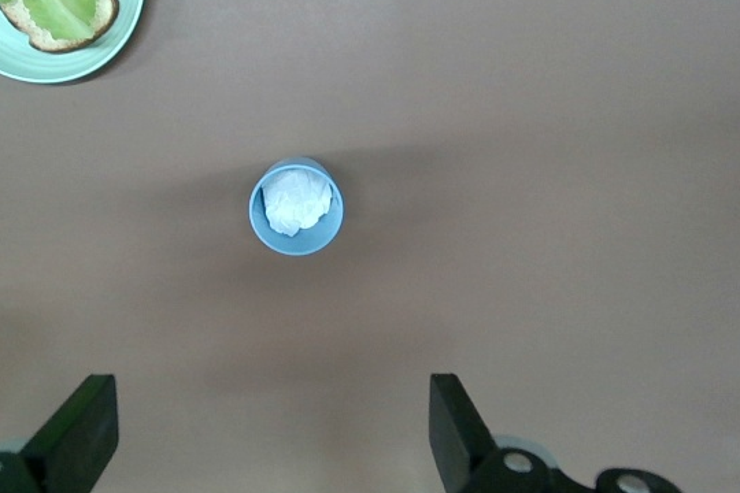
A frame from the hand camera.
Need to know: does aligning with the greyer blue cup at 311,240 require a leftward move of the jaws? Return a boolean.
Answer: False
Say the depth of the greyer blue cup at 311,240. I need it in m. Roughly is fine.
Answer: 0.48
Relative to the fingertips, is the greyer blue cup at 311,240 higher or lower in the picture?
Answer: Higher
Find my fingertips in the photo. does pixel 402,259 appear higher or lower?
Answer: Higher
